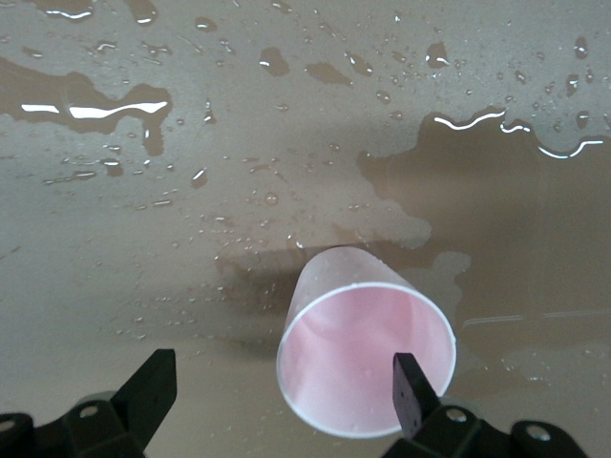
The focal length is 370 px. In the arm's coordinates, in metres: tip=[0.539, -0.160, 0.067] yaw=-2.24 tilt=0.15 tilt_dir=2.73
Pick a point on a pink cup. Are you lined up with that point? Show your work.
Pink cup: pixel (350, 360)
Where the gripper would land: (285, 372)
Offset right in the picture ≈ 0.037 m
Offset up in the picture ≈ -0.024 m, ignoring height (the point only appears above the landing spot because of the viewpoint)
Picture right, in the arm's axes = (cos(yaw), sin(yaw)) = (cos(-2.24), sin(-2.24)) = (-0.620, -0.784)
Picture up, in the arm's axes = (-sin(yaw), cos(yaw)) = (0.784, -0.620)
Move = offset right · picture right + offset up · picture up = 0.037 · (-0.620, -0.784) + (-0.024) · (0.784, -0.620) = (-0.042, -0.014) m
Target = tip + move = (0.539, -0.160) + (-0.042, -0.014) = (0.497, -0.174) m
Length of the move = √((-0.042)² + (-0.014)²) = 0.044 m
Lined up (within 0.02 m)? 0.044 ≥ 0.02, so no
